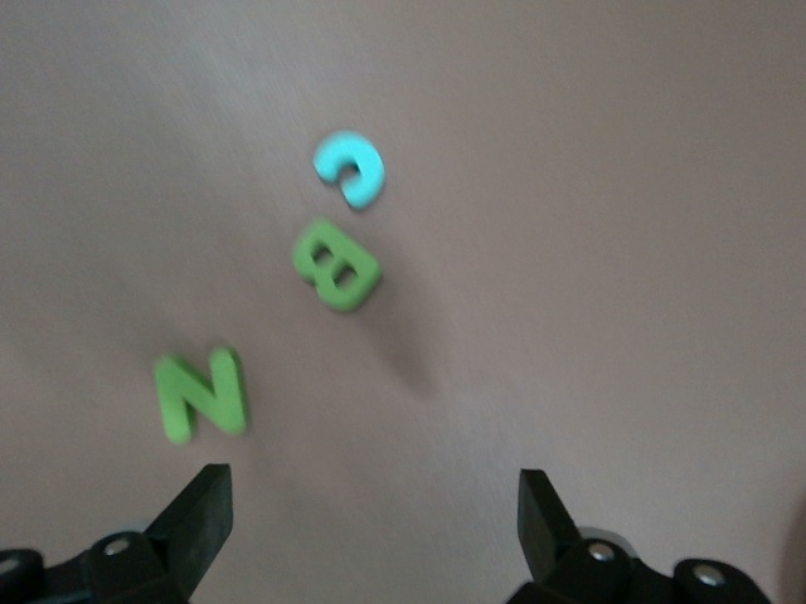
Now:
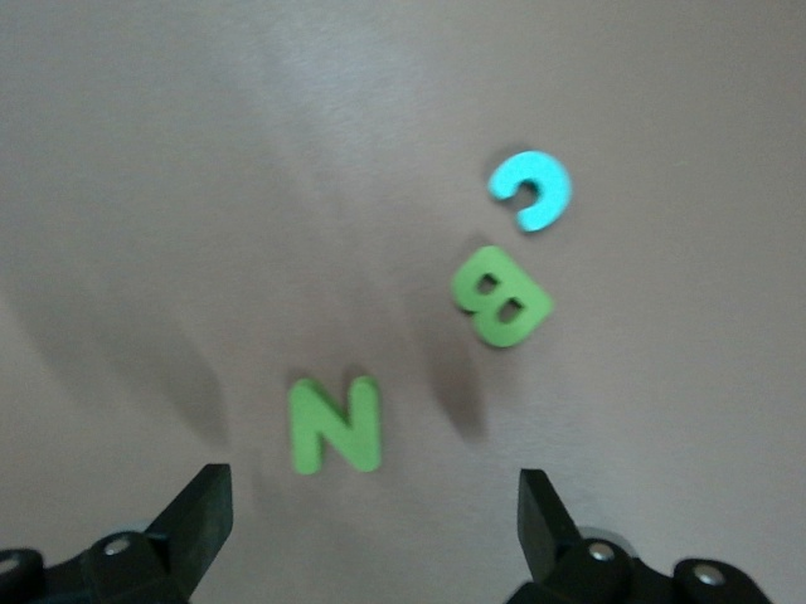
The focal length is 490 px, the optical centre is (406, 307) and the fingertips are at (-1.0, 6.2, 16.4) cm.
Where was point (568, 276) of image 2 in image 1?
[395, 243]
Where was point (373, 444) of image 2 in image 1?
[239, 409]
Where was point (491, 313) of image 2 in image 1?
[329, 280]
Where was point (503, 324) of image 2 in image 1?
[341, 288]
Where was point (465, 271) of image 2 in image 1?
[301, 242]
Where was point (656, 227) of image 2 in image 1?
[466, 194]
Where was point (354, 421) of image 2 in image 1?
[218, 388]
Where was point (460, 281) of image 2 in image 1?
[296, 252]
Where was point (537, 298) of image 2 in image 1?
[365, 262]
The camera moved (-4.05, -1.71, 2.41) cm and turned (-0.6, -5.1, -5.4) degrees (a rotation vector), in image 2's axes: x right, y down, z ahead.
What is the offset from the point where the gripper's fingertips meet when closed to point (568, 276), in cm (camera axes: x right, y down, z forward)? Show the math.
Same point in image 1: (395, 243)
Lens distortion: small
With the camera's turn undone = (395, 243) rotated by (0.6, 5.1, 5.4) degrees = (445, 239)
Shift in x = 445 - 568 = -123 px
Pixels from centre = 445 - 406 = 39 px
Depth = (focal length · move right - pixels from centre · move ahead) / shift = (490 · (-4.05) - 39 · 2.41) / (-123) = (-1984.5 - 93.99) / (-123) = -2078.49 / (-123) = 16.9 cm
Right of the camera = (x - centre x) · depth / focal length = (568 - 406) · 16.9 / 490 = 5.6 cm
Down from the camera = (y - centre y) · depth / focal length = (276 - 307) · 16.9 / 490 = -1.1 cm
From the fingertips = (right, down, depth) - fingertips = (5.6, -1.1, 16.9) - (-1.0, 6.2, 16.4) = (6.6, -7.3, 0.5) cm
Between the fingers? no
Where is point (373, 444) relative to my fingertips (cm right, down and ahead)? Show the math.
Same point in image 1: (239, 409)
Lens distortion: small
With the camera's turn undone = (239, 409) rotated by (0.6, 5.1, 5.4) degrees = (278, 387)
Shift in x = 278 - 373 = -95 px
Pixels from centre = 278 - 406 = -128 px
Depth = (focal length · move right - pixels from centre · move ahead) / shift = (490 · (-4.05) - (-128) · 2.41) / (-95) = (-1984.5 - (-308.48)) / (-95) = -1676.02 / (-95) = 17.6 cm
Right of the camera = (x - centre x) · depth / focal length = (373 - 406) · 17.6 / 490 = -1.2 cm
Down from the camera = (y - centre y) · depth / focal length = (444 - 307) · 17.6 / 490 = 4.9 cm
From the fingertips = (right, down, depth) - fingertips = (-1.2, 4.9, 17.6) - (-1.0, 6.2, 16.4) = (-0.2, -1.3, 1.2) cm
Between the fingers? maybe
